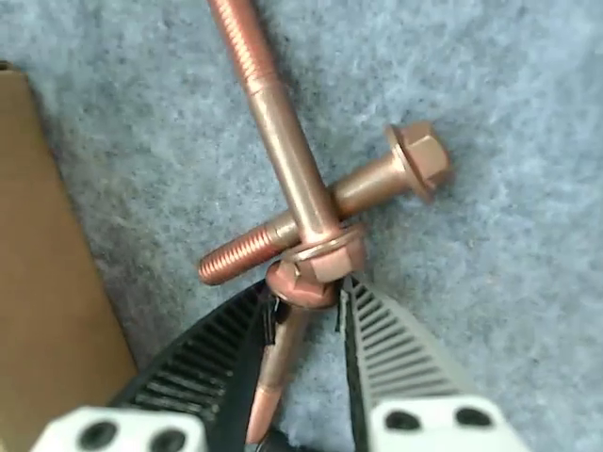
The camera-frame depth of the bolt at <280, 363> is 4.9 inches.
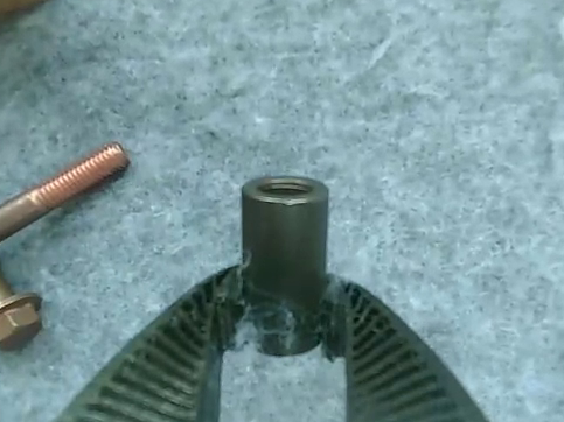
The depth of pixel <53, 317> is 6.9 inches.
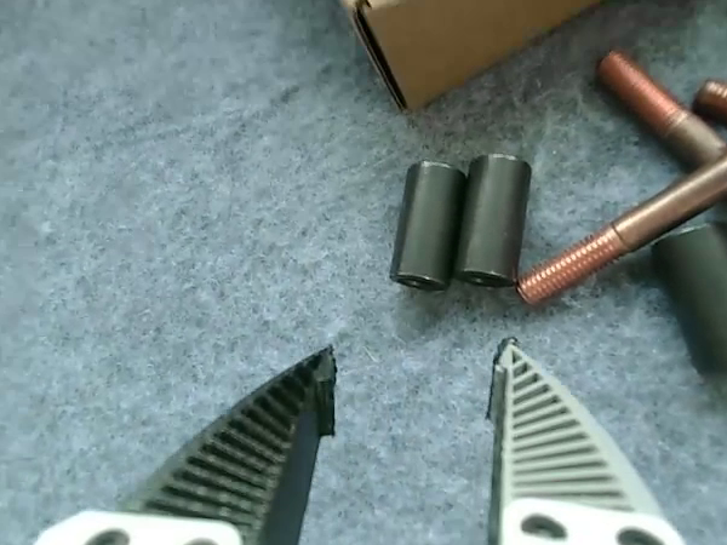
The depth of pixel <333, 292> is 7.0 inches.
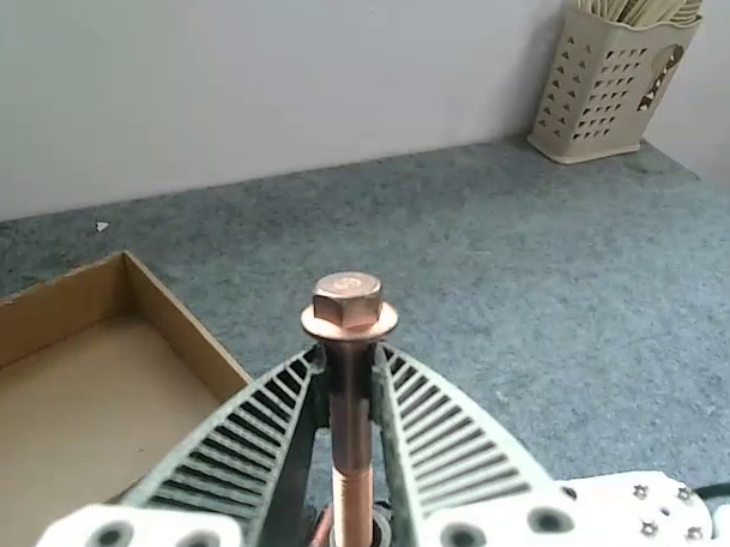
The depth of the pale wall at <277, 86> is 19.4 inches.
